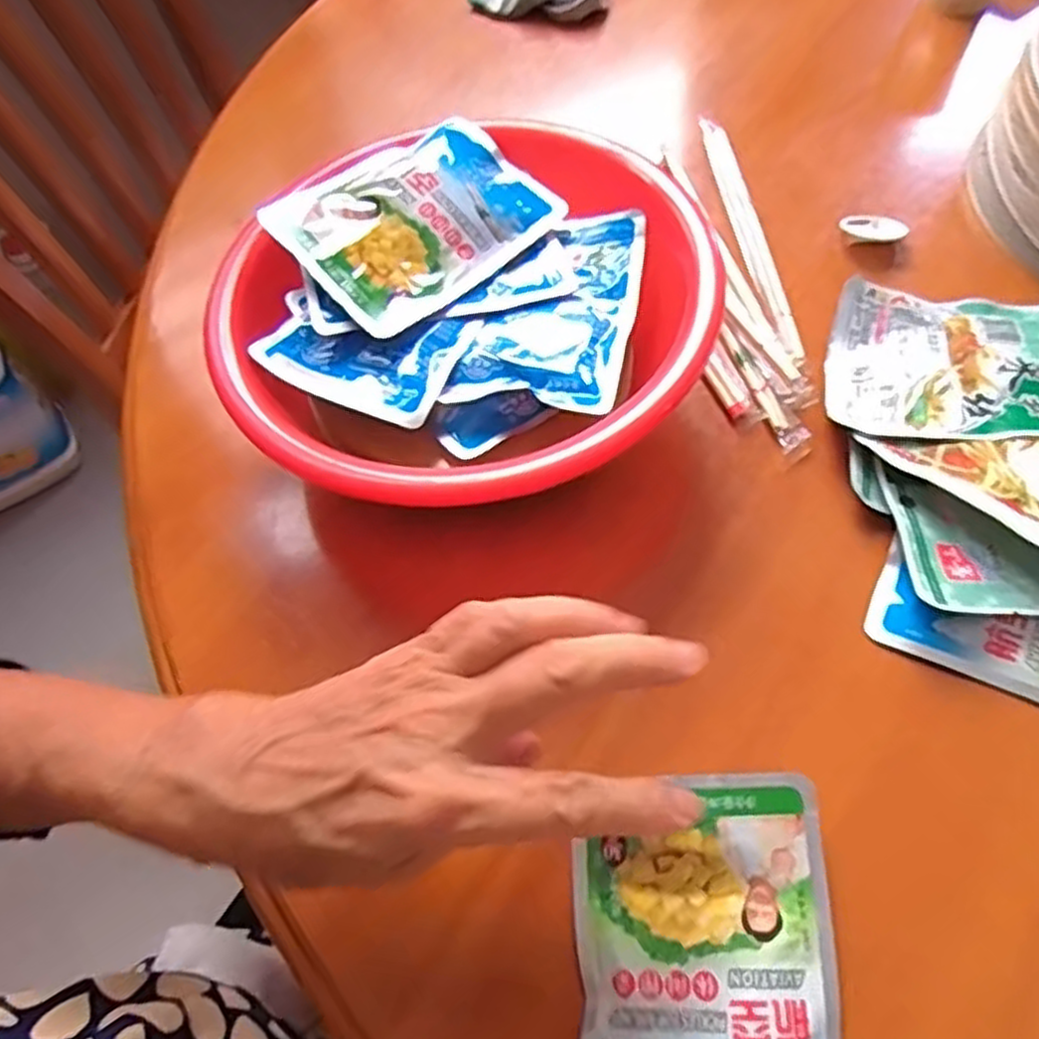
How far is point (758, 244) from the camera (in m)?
0.43
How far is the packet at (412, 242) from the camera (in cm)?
37.7
